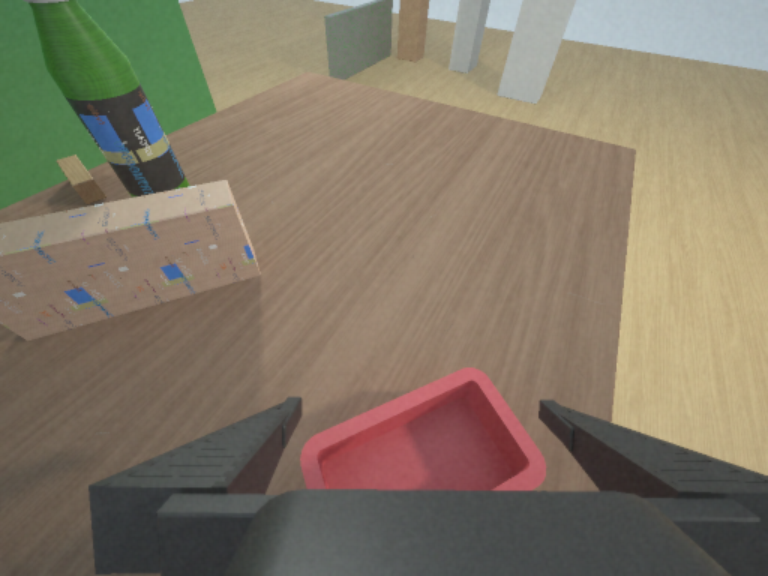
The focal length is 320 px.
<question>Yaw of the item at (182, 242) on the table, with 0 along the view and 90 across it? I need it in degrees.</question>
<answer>64 degrees</answer>
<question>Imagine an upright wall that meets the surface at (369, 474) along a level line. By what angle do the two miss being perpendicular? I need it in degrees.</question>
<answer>0 degrees</answer>
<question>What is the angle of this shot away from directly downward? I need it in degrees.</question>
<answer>40 degrees</answer>
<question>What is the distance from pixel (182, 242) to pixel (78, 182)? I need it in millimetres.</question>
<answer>186 mm</answer>
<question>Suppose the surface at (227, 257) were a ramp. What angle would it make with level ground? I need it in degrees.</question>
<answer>90 degrees</answer>
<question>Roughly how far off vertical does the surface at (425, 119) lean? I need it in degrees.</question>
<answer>90 degrees</answer>
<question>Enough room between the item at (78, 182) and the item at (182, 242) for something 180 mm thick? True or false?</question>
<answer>false</answer>
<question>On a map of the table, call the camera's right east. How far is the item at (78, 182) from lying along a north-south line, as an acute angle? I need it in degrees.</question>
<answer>46 degrees</answer>
